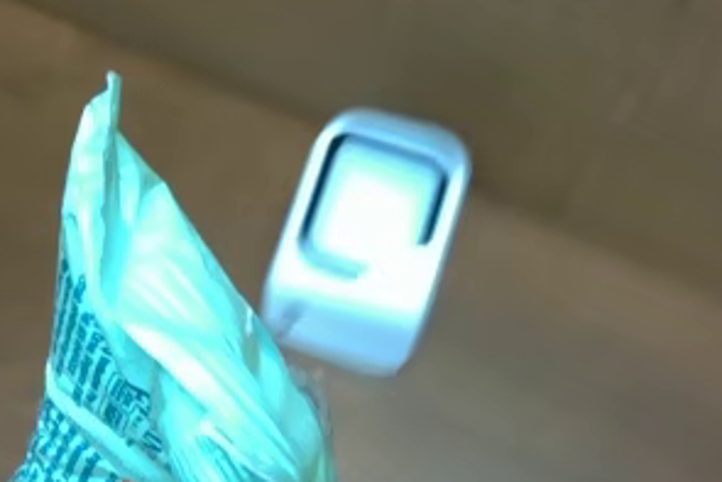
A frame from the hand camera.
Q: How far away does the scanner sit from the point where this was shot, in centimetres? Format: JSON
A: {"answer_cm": 44.1}
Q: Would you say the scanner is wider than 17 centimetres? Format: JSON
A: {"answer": false}
